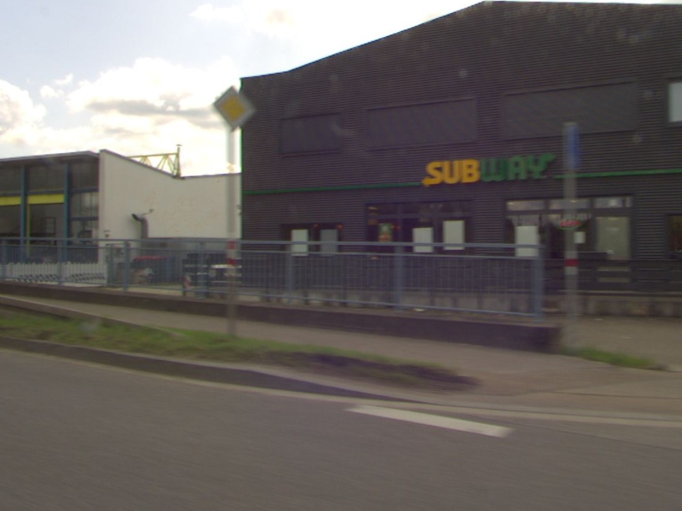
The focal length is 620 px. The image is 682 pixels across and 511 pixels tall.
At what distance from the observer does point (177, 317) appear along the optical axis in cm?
1116

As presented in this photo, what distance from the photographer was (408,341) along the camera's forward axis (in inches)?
349

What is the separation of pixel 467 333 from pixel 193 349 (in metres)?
3.66

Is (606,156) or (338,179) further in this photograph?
(338,179)

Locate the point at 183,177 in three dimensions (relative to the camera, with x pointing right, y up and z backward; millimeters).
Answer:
(-8801, 4279, -36241)

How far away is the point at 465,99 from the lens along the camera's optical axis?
18.2 m

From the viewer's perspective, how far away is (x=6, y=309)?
9.78m

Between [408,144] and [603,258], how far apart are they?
24.7 ft

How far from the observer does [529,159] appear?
17122mm

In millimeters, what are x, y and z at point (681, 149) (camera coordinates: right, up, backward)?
(8832, 2635, -15315)

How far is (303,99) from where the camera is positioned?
68.9 feet

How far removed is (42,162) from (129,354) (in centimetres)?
2991

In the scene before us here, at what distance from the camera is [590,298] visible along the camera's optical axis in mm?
14364

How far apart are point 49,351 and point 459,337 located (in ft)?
17.3

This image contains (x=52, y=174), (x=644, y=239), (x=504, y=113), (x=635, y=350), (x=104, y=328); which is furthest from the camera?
(x=52, y=174)

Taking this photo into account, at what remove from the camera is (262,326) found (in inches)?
397

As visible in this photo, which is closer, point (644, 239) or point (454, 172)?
point (644, 239)

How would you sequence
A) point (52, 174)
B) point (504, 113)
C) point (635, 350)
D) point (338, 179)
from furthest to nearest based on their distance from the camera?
1. point (52, 174)
2. point (338, 179)
3. point (504, 113)
4. point (635, 350)

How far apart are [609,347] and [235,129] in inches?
268

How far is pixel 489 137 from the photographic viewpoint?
17.9 meters

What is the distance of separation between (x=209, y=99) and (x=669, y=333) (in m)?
8.99

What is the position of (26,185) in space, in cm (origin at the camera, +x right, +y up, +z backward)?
(-1626, 358, -3429)

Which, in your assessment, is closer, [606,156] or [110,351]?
[110,351]
